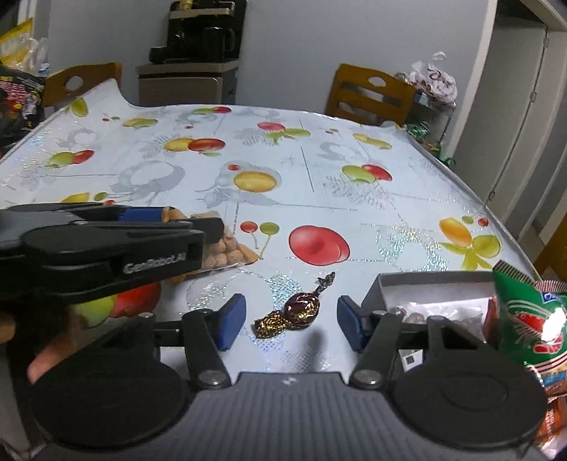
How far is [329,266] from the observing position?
0.235 m

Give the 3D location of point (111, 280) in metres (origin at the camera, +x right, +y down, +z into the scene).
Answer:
(-0.065, 0.016, 0.080)

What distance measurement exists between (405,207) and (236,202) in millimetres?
223

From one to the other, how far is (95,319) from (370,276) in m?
0.237

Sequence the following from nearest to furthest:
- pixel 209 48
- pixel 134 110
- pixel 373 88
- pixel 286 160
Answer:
pixel 286 160
pixel 134 110
pixel 209 48
pixel 373 88

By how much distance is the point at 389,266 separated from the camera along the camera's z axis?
0.809 ft

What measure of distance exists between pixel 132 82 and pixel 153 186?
1.427 meters

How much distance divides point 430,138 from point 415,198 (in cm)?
115.4

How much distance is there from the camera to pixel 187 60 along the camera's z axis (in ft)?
3.029

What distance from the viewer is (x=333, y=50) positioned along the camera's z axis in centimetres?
109.0

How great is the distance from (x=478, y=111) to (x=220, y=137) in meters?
2.633

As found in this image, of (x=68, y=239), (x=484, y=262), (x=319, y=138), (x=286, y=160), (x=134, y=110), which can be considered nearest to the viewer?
(x=68, y=239)

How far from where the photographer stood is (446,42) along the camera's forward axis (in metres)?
0.956

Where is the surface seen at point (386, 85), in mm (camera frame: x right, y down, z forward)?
(471, -732, 1061)

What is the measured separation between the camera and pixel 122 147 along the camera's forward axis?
1.203 feet

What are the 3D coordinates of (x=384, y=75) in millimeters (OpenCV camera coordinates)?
(468, -793, 1049)

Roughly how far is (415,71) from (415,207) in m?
1.130

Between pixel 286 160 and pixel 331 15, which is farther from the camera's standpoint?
pixel 331 15

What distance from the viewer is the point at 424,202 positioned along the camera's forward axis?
1.176 feet

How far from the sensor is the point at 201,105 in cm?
57.7

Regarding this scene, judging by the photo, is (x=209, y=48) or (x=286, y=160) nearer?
(x=286, y=160)

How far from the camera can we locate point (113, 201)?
0.851ft
